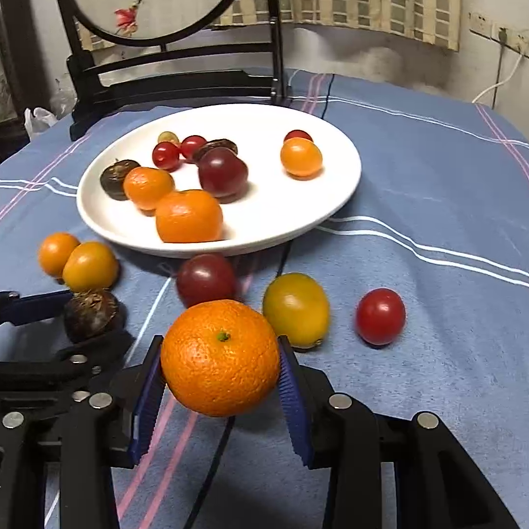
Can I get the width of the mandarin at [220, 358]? about 4.4 cm
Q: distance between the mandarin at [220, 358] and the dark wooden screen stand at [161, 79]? about 46.1 cm
